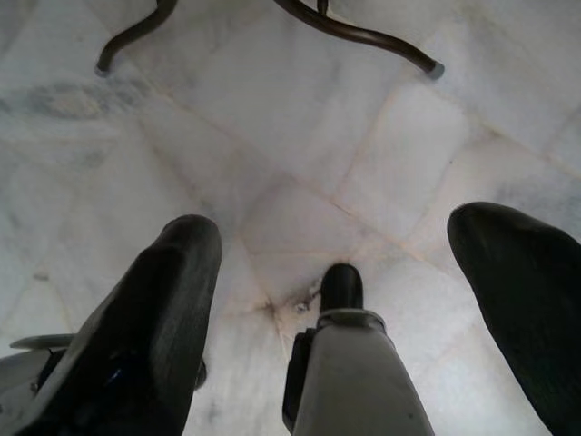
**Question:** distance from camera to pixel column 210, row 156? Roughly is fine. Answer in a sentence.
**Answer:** The camera sees pixel column 210, row 156 at a depth of 27 inches.

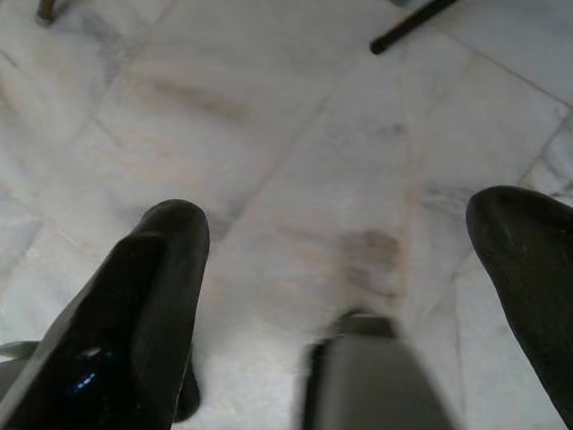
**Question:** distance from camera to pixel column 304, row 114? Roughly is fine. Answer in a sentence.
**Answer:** The camera sees pixel column 304, row 114 at a depth of 26 inches.

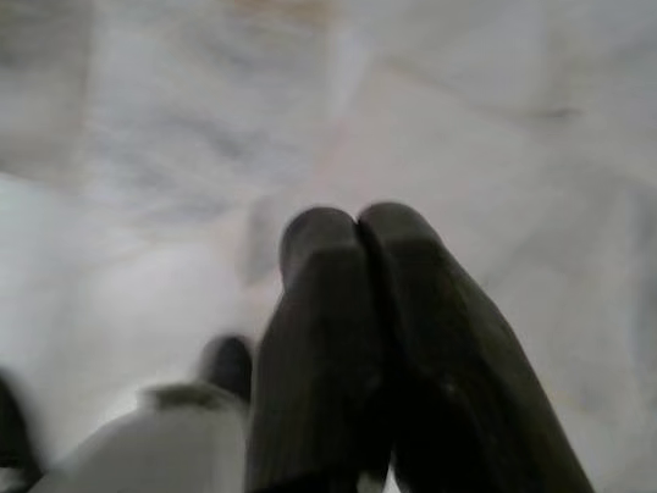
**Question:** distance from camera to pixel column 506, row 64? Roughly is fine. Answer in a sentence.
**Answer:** The camera sees pixel column 506, row 64 at a depth of 33 inches.

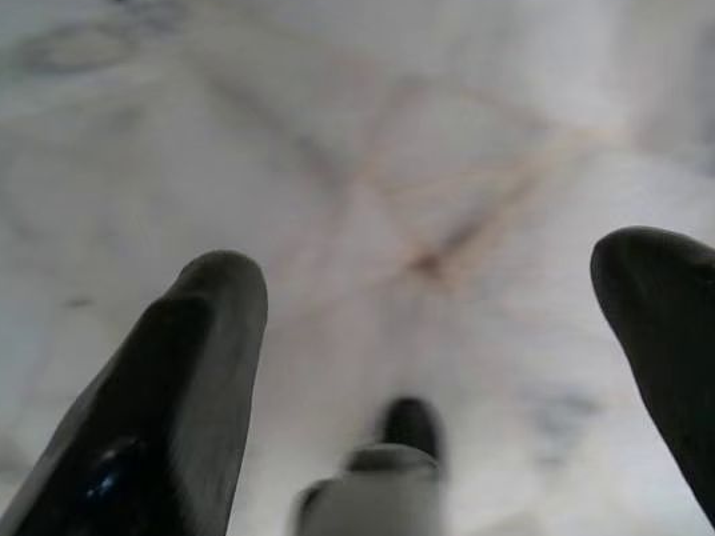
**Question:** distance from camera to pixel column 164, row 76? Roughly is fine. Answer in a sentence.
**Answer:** The camera sees pixel column 164, row 76 at a depth of 30 inches.

